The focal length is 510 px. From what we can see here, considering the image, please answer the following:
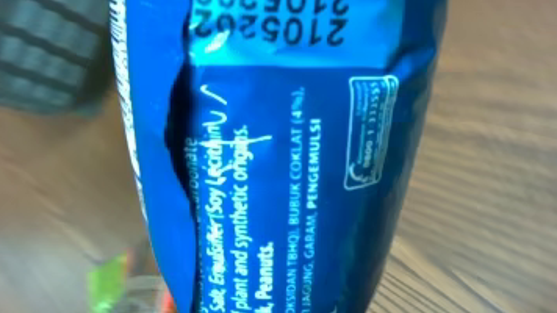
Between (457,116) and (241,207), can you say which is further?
(457,116)

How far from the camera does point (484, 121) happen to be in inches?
12.36

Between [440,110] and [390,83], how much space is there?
0.282 metres

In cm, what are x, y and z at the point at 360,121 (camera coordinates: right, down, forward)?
(1.0, -0.4, 6.6)

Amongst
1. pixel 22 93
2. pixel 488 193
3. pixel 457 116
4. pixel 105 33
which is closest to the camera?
pixel 488 193

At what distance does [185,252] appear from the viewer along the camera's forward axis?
0.070m

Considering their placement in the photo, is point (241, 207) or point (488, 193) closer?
point (241, 207)

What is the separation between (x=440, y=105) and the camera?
0.333 metres

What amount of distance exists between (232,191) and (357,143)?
0.017m

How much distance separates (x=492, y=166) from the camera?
11.92 inches

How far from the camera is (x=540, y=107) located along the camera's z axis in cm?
29.7

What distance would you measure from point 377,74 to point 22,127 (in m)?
0.707

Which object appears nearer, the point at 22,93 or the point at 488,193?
the point at 488,193

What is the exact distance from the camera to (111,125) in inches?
21.64

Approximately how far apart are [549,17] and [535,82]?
0.040 m

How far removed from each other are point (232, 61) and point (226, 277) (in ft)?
0.096

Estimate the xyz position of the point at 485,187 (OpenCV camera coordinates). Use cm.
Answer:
(12.3, 1.9, 30.1)

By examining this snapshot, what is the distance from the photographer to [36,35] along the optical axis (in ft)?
1.560

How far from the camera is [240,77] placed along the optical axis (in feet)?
0.203

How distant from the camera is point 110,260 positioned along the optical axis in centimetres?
49.2

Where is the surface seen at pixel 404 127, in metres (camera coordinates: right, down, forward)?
(0.017, -0.004, 0.070)

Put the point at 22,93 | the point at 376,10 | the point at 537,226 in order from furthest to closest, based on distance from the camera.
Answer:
the point at 22,93
the point at 537,226
the point at 376,10

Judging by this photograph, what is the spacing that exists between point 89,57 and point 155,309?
0.952 ft
